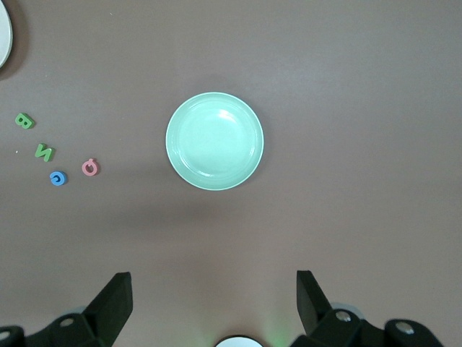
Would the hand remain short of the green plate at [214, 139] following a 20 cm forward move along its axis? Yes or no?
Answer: yes
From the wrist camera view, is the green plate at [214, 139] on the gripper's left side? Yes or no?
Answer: yes
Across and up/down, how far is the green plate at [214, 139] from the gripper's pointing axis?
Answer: 2.4 cm to the left, then 8.4 cm up
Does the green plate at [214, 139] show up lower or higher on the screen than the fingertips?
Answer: higher
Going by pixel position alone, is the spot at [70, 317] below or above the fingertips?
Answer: below
